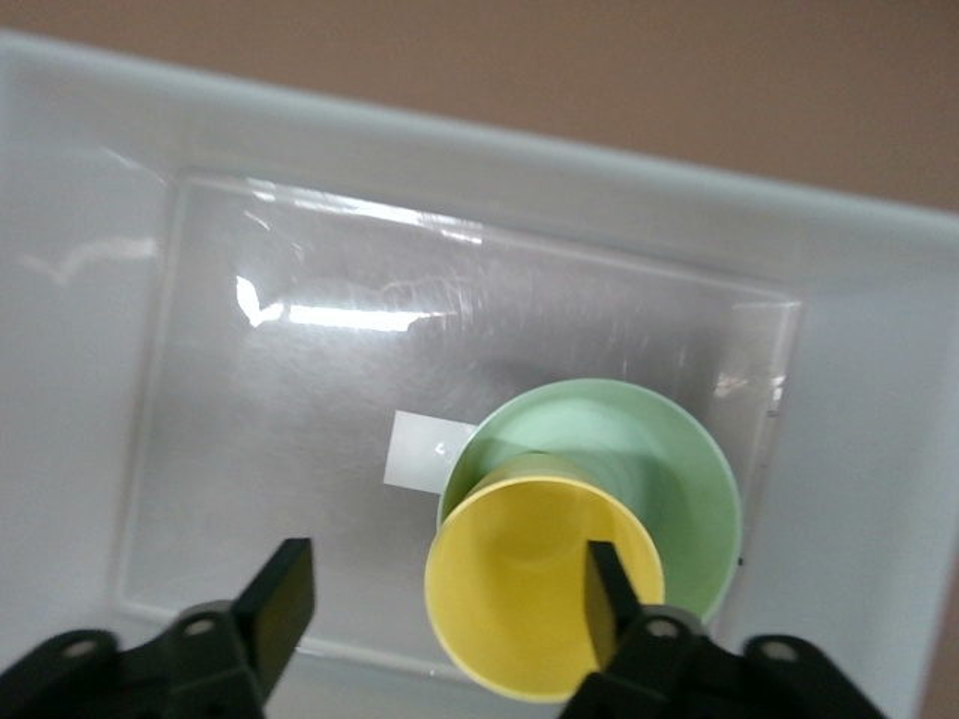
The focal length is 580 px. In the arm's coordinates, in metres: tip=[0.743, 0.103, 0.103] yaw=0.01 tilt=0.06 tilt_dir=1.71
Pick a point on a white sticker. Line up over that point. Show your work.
White sticker: pixel (427, 445)
Spot straight below the gripper: (456, 535)
Gap right in the image ≈ -0.017 m
Gap up in the image ≈ 0.022 m
Image right, in the arm's axes = (cos(yaw), sin(yaw)) = (cos(0.01), sin(0.01)) = (1.000, 0.010)
Image up, in the arm's axes = (-sin(yaw), cos(yaw)) = (-0.010, 1.000)
Move = gap right × image right + gap up × image up = -0.017 × (1.000, 0.010) + 0.022 × (-0.010, 1.000) = (-0.017, 0.022) m
New position = tip + move = (0.743, 0.103) + (-0.017, 0.022) = (0.726, 0.125) m
Distance to move = √((-0.017)² + 0.022²) = 0.028 m
Lined up before moving (within 0.02 m)? 0.028 ≥ 0.02, so no
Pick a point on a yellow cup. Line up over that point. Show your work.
Yellow cup: pixel (507, 553)
Spot straight below the gripper: (456, 535)
Gap right in the image ≈ 0.020 m
Gap up in the image ≈ -0.026 m
Image right, in the arm's axes = (cos(yaw), sin(yaw)) = (cos(0.01), sin(0.01)) = (1.000, 0.010)
Image up, in the arm's axes = (-sin(yaw), cos(yaw)) = (-0.010, 1.000)
Move = gap right × image right + gap up × image up = 0.020 × (1.000, 0.010) + (-0.026) × (-0.010, 1.000) = (0.020, -0.026) m
New position = tip + move = (0.743, 0.103) + (0.020, -0.026) = (0.763, 0.077) m
Distance to move = √(0.020² + (-0.026)²) = 0.033 m
Lined up before moving (within 0.02 m)? 0.033 ≥ 0.02, so no
